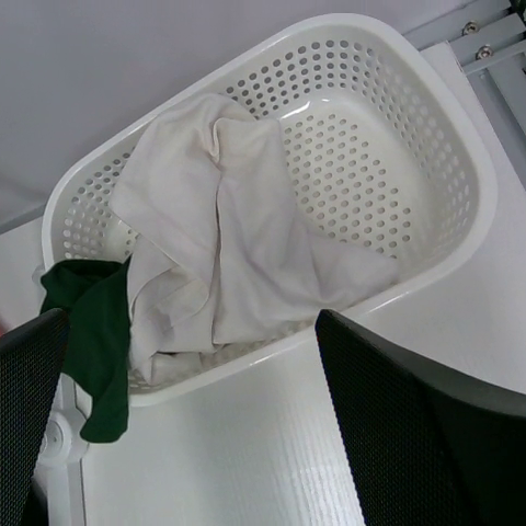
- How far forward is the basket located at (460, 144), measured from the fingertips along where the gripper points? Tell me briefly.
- 6.8 inches from the fingertips.
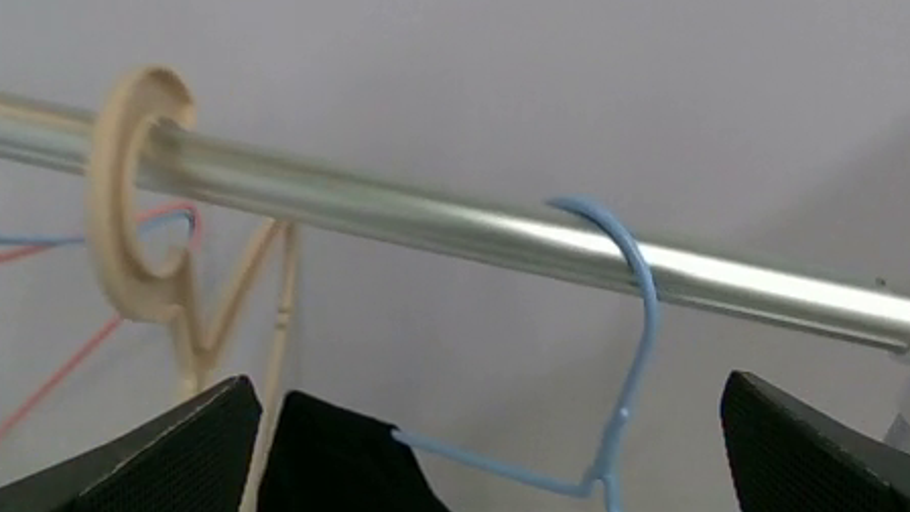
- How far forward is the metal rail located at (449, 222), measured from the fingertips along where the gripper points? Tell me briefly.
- 2.9 inches from the fingertips.
